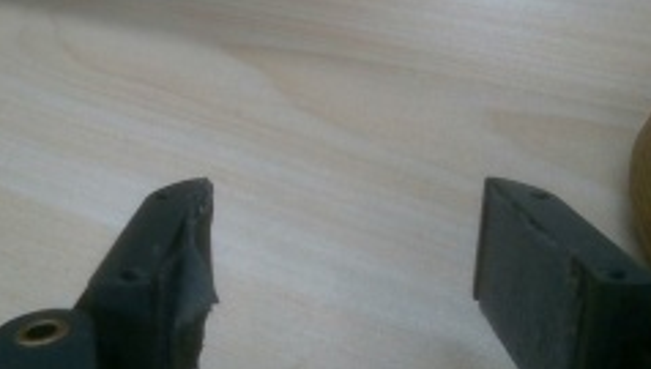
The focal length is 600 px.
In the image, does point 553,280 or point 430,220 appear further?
point 430,220

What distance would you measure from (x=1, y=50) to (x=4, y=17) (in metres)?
0.016

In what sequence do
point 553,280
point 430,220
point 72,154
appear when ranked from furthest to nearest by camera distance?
point 72,154 > point 430,220 > point 553,280

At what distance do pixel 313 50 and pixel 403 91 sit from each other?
3.2 cm

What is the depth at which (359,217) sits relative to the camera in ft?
0.512

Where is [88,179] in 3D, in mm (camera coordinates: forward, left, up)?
(171, 70, 2)

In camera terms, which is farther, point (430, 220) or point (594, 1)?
point (594, 1)

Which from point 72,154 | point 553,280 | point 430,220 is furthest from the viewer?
point 72,154

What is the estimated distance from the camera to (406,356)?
0.451 ft

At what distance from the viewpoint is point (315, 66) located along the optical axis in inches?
7.18

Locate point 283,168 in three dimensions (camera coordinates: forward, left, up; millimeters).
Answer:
(166, 12, 5)

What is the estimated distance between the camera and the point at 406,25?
18.7 centimetres

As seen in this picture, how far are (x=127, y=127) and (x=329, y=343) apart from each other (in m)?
0.091

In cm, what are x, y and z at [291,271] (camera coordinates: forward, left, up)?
(15.0, 0.9, -2.2)

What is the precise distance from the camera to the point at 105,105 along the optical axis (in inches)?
7.25

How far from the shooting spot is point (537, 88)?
0.170 m

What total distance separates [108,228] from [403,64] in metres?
0.098

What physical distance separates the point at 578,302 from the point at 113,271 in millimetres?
57

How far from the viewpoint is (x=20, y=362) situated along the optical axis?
5.9cm

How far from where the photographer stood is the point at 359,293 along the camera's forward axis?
146mm

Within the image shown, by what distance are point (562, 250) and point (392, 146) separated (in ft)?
0.296

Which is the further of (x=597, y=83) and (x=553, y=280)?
(x=597, y=83)

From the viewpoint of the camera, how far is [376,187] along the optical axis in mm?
160
